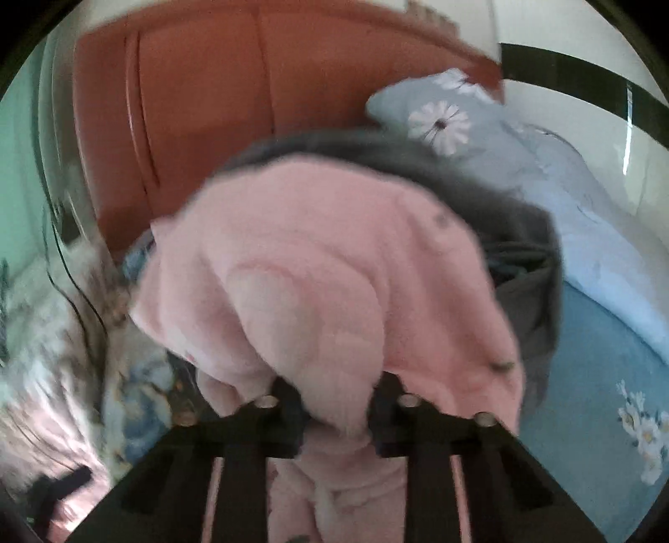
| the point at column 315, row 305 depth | 0.09 m. |
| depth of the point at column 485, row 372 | 0.11 m. |
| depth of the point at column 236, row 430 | 0.06 m. |
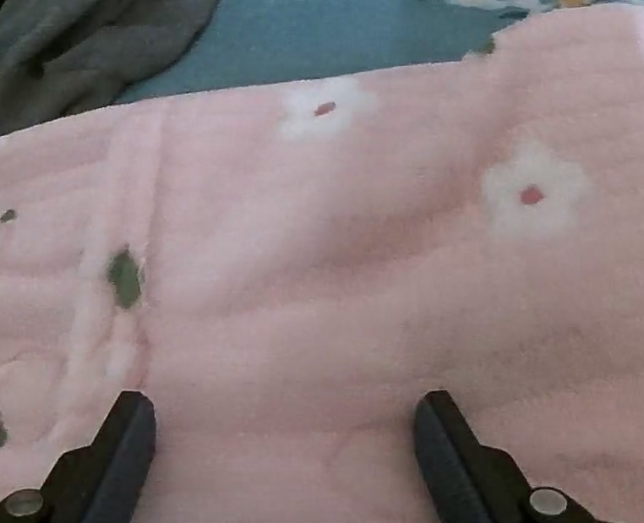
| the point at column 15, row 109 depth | 0.25 m. |
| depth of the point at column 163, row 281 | 0.15 m. |
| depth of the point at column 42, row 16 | 0.25 m. |
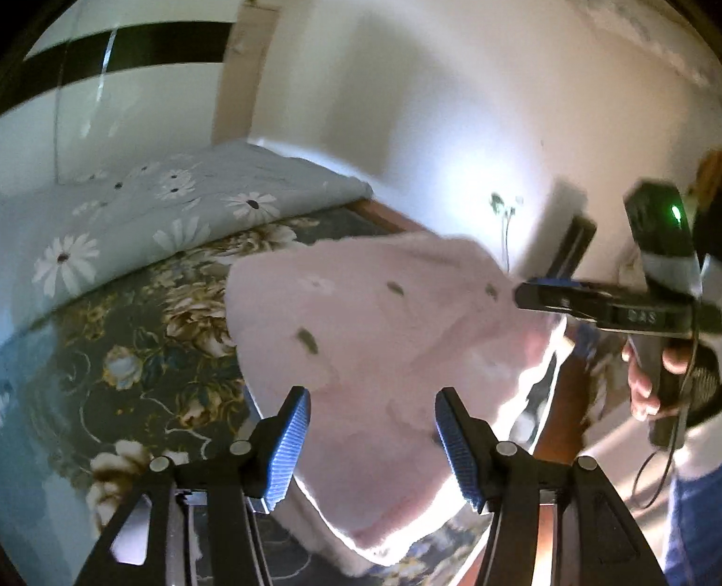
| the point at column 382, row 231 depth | 0.80 m. |
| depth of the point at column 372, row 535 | 0.10 m. |
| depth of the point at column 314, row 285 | 0.23 m. |
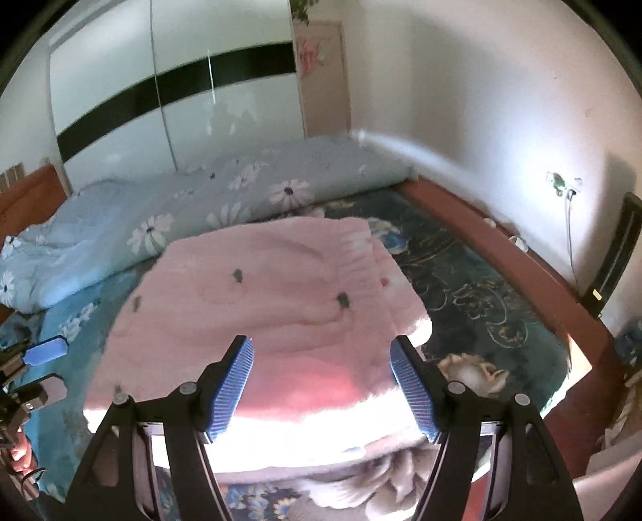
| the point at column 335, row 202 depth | 0.71 m. |
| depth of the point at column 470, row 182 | 1.51 m. |
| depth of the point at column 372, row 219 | 0.61 m. |
